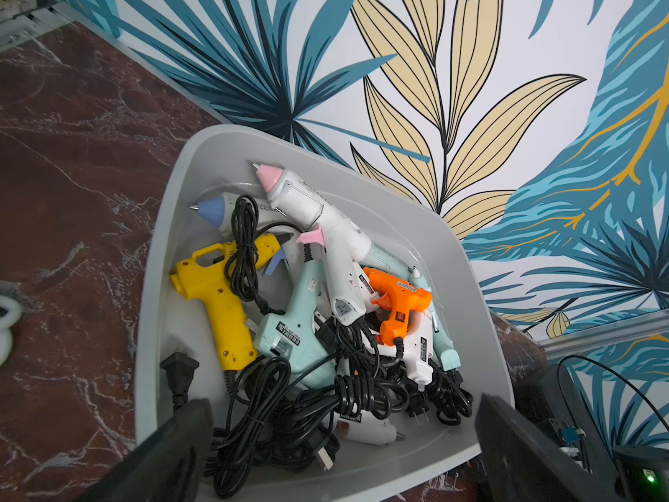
On a mirror-reversed display of this view, which side of the orange glue gun at <397, 304> would the yellow glue gun at <212, 295> show up on, left or right?
1. left 2. right
2

The yellow glue gun at <212, 295> should sit in the middle of the final image. Adding canvas is not allowed, only trimming: which side, right or left?
1. right 2. left
1

If a tool sweeps the pink nozzle at <269, 177> leftward in the camera image, does the pink nozzle at <269, 177> get closer to the orange glue gun at <397, 304>?
1. no 2. yes
1

In top-left-origin pixel coordinates, would checking whether the y of the pink nozzle at <269, 177> exceeds the y of the yellow glue gun at <212, 295> return true?
1. yes 2. no
2

